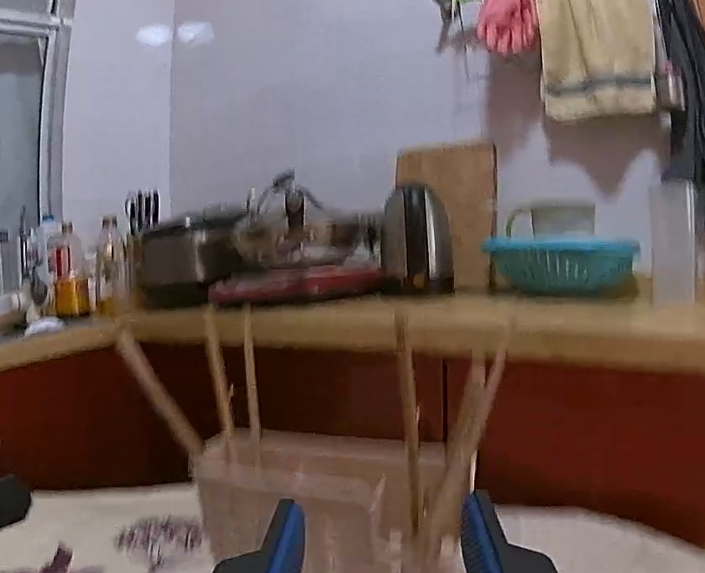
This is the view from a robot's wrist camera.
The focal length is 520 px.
**Question:** Judging by depth only, is the point at (x=362, y=341) nearer to the viewer than the box seen at (x=329, y=549)? Answer yes or no.
**Answer:** No.

**Question:** distance camera the point at (x=342, y=429)
(in millimetres)
**Answer:** The z-distance from the camera to the point at (x=342, y=429) is 745 millimeters.

**Question:** Range to the point at (x=99, y=65) (millimetres)?
**Answer:** The camera is separated from the point at (x=99, y=65) by 1559 millimeters.

**Question:** camera to the point at (x=131, y=382) distance pls
(in millimetres)
**Answer:** Looking through the camera, the point at (x=131, y=382) is about 1049 millimeters away.

**Question:** Along the viewing direction, how far away is the point at (x=36, y=422) (millimetres)?
**Answer:** The depth of the point at (x=36, y=422) is 843 millimeters.

**Question:** which one is more distant the point at (x=237, y=200) or the point at (x=197, y=291)
**Answer:** Of the point at (x=237, y=200) and the point at (x=197, y=291), the one farther from the camera is the point at (x=237, y=200).

